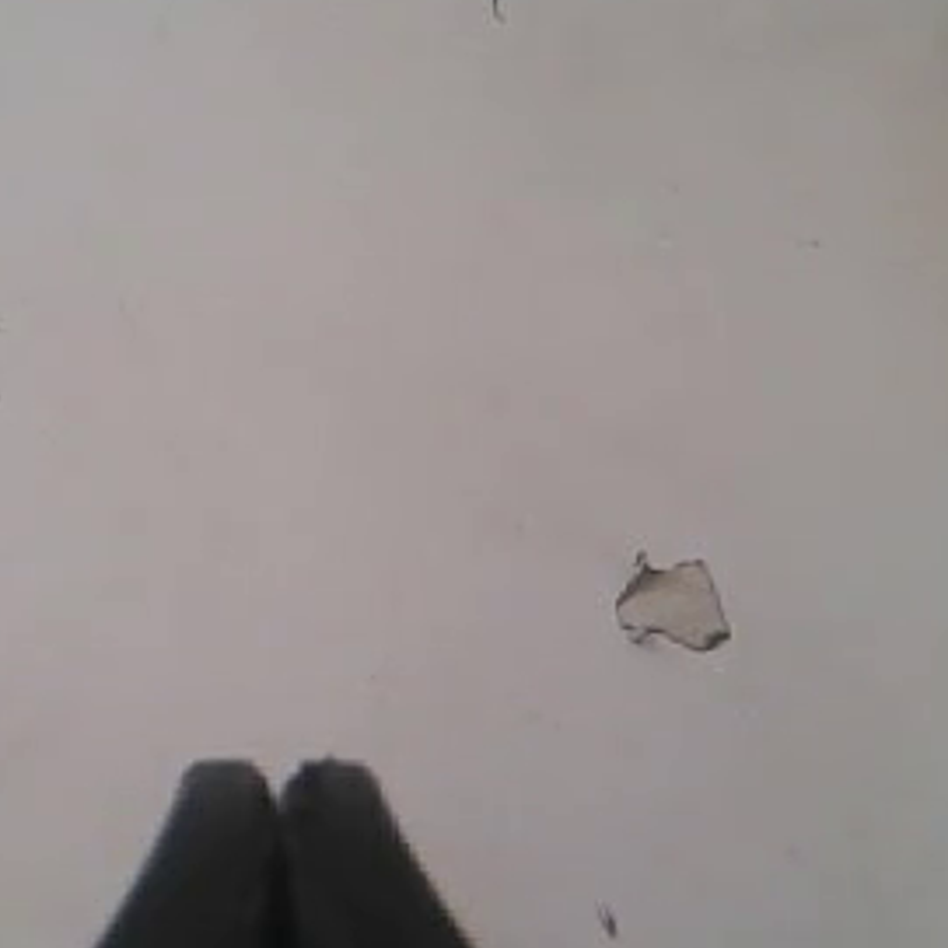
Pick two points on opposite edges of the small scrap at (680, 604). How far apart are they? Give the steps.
Actual size ~ 1.9 cm
Edge pixels: (621, 597), (721, 609)
Apparent size = sqrt((721 - 621)**2 + (609 - 597)**2) = 101 px
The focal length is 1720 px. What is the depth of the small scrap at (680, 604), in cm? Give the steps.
Distance from the camera = focal length * actual size / apparent size = 1720 * 1.9 / 101 = 32.4 cm
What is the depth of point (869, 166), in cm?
42.8
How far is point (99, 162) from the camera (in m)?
0.389
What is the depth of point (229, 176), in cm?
39.1
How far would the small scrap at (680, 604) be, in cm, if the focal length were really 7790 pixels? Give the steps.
Distance from the camera = focal length * actual size / apparent size = 7790 * 1.9 / 101 = 146.5 cm
